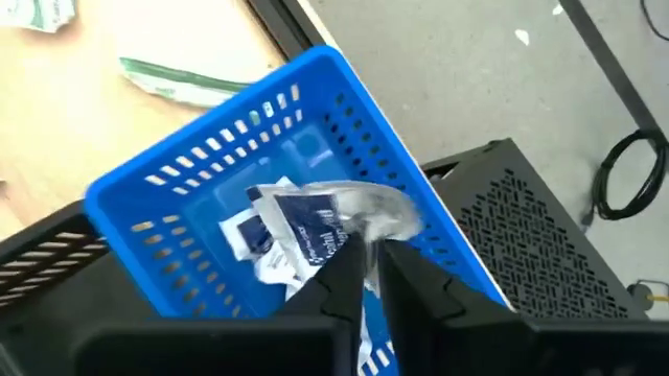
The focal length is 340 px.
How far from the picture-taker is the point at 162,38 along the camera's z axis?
0.598ft

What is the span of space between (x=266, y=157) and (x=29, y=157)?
119mm

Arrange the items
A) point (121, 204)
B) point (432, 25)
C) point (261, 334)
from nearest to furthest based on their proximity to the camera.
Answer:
1. point (261, 334)
2. point (121, 204)
3. point (432, 25)

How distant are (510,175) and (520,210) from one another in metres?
0.05

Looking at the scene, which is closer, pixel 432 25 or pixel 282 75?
pixel 282 75

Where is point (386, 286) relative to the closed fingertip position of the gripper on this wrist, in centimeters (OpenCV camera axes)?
(0.3, 0.8, -1.6)

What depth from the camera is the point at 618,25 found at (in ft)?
3.43

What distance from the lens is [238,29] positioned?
0.19m

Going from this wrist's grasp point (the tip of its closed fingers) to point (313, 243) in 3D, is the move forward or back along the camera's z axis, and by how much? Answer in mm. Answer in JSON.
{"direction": "forward", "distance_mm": 47}

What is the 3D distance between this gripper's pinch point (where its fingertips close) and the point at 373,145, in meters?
0.06

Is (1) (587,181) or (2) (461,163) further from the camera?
(1) (587,181)

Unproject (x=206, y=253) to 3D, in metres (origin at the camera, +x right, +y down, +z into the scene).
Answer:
(-0.067, 0.033, 0.173)

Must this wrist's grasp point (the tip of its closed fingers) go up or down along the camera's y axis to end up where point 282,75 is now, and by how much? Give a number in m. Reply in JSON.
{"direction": "up", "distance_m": 0.063}

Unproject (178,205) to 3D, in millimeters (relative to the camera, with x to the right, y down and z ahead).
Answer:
(-80, 8, 169)

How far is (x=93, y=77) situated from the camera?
0.18 metres

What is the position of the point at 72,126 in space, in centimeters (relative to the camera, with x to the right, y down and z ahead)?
(-13.7, -3.3, 17.4)

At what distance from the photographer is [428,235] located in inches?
6.21

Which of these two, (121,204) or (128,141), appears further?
(128,141)

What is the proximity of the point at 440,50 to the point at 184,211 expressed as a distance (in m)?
0.98

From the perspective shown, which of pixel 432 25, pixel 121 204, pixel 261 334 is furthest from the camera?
pixel 432 25

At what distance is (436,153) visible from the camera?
0.97 meters

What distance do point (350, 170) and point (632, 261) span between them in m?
1.27

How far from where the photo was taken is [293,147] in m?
0.18

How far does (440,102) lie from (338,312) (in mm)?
998

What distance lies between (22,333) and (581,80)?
1.31m

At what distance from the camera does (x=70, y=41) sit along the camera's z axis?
176 millimetres

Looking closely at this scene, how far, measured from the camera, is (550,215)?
0.52 metres
